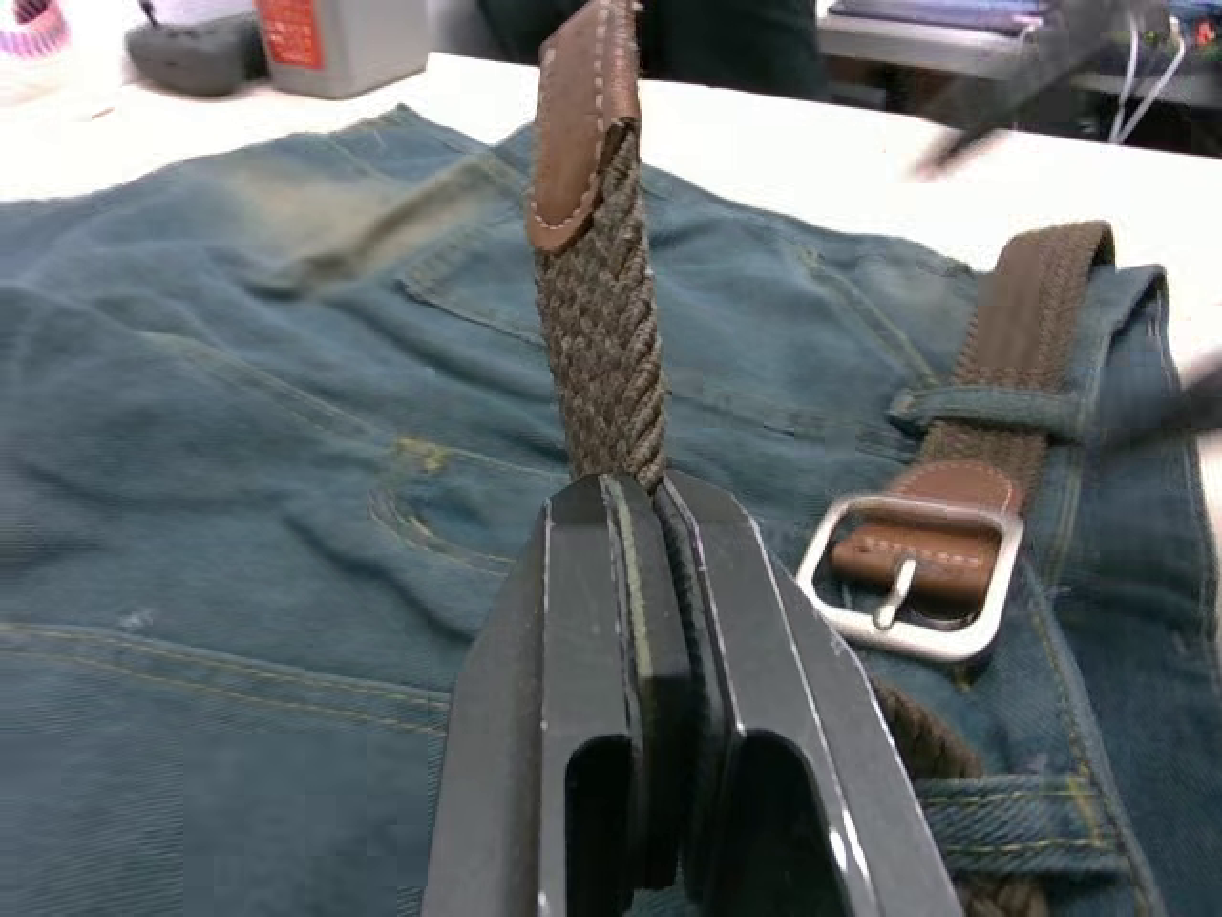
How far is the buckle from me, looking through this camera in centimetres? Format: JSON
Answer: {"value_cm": 14.9}
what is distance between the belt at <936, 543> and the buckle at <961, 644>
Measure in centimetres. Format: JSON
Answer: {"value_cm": 3.4}
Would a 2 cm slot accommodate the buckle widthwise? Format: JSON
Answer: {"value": false}
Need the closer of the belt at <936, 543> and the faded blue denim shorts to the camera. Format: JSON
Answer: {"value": "belt"}
